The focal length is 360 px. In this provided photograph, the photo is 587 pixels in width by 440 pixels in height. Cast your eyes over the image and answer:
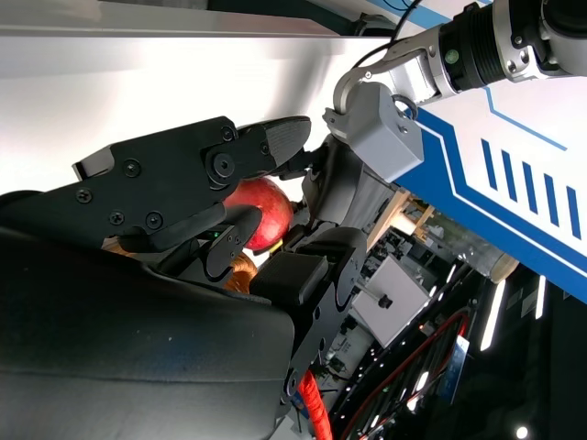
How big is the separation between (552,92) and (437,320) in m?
5.180

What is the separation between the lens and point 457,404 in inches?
169.36

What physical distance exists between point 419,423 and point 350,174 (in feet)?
17.293

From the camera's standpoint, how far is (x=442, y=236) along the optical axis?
1.739 m

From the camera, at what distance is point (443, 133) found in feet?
3.742

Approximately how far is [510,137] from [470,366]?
4.336 m

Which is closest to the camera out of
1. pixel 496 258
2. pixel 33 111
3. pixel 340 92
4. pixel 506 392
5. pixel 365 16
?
pixel 33 111

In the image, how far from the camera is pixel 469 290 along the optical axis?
18.146ft

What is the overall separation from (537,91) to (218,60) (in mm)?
970

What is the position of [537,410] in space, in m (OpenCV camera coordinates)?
(2.320, 1.801, 3.427)

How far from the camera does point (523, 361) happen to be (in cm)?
393.4

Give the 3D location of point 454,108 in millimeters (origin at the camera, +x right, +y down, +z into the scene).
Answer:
(466, -336, 1059)

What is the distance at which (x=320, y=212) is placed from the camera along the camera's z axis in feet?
1.114

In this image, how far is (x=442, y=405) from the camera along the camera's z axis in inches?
174.80

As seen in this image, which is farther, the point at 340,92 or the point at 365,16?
the point at 365,16

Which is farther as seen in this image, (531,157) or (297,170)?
(531,157)

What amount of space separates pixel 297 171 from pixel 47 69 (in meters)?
0.227

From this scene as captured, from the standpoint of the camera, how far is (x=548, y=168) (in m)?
1.045

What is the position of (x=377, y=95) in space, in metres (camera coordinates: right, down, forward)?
(0.064, -0.100, 0.284)

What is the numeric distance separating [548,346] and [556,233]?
3486 millimetres

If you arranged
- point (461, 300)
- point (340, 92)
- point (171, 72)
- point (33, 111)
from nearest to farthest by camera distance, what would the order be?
point (33, 111) < point (171, 72) < point (340, 92) < point (461, 300)

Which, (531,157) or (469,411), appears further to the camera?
(469,411)

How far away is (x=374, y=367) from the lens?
5511 millimetres
